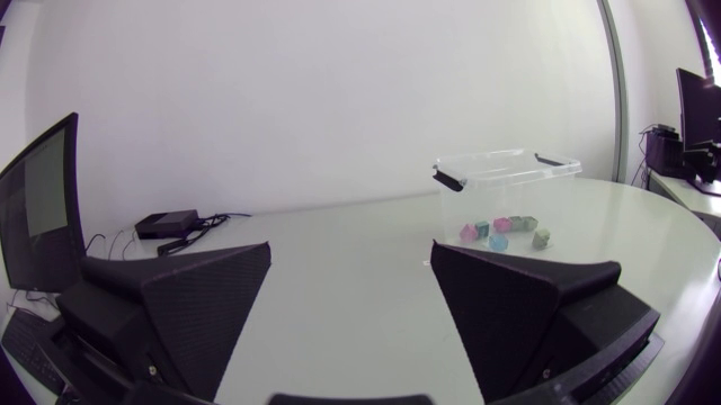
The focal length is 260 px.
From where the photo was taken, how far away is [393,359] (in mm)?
256

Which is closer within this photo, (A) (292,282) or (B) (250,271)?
(B) (250,271)

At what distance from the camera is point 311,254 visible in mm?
535

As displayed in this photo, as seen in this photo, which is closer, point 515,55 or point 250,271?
point 250,271

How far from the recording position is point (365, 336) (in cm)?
30.1

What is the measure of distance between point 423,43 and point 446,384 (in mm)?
839

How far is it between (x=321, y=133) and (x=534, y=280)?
2.455ft

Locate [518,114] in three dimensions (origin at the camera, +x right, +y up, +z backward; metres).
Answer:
(0.616, 0.253, -0.761)

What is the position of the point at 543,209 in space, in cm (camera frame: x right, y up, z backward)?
(35.1, -4.8, -36.5)

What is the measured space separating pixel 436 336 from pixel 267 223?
0.591m

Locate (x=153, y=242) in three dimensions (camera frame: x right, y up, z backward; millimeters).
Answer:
(-644, -194, -642)

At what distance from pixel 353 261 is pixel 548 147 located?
90.0 cm

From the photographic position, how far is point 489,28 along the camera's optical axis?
2.231ft

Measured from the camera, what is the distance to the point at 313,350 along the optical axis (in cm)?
28.3

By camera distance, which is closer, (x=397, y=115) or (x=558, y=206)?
(x=558, y=206)

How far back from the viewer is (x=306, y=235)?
0.631 m

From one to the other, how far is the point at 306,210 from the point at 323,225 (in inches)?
5.78

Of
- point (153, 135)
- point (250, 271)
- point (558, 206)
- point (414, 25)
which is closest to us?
point (250, 271)

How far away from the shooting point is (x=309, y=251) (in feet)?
1.817

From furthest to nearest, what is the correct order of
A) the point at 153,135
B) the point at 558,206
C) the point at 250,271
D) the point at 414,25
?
the point at 153,135 → the point at 414,25 → the point at 558,206 → the point at 250,271

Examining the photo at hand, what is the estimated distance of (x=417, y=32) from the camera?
686 millimetres

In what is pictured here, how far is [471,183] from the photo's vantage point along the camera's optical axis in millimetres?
339

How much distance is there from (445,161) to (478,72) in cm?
46.4
